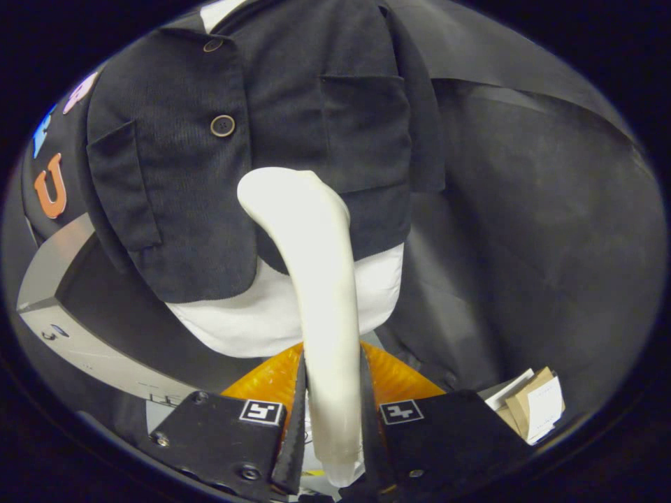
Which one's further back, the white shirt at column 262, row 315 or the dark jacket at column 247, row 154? The white shirt.
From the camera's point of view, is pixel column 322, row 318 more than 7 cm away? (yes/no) Yes.
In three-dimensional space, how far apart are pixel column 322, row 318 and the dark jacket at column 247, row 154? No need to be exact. Around 16 cm.
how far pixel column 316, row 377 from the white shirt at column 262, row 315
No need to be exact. Around 18 cm.
